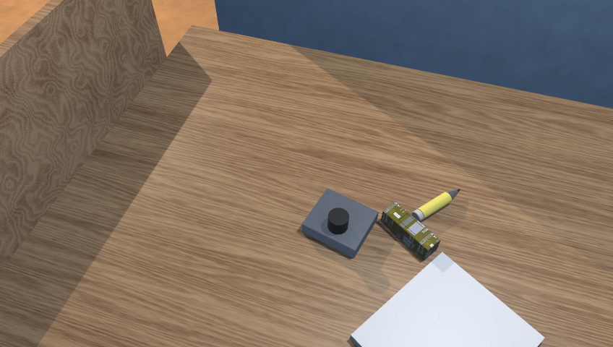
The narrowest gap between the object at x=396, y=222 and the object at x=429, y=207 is 1.3 centimetres.
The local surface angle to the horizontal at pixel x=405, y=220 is 0 degrees.
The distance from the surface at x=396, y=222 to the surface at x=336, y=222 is 8.7 centimetres.
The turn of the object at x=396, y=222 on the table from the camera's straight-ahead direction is 40 degrees.
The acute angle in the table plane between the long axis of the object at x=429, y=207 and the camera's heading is 56 degrees.
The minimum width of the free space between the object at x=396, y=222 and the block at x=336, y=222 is 0.6 centimetres.
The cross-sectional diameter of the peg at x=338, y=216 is 2.9 centimetres.
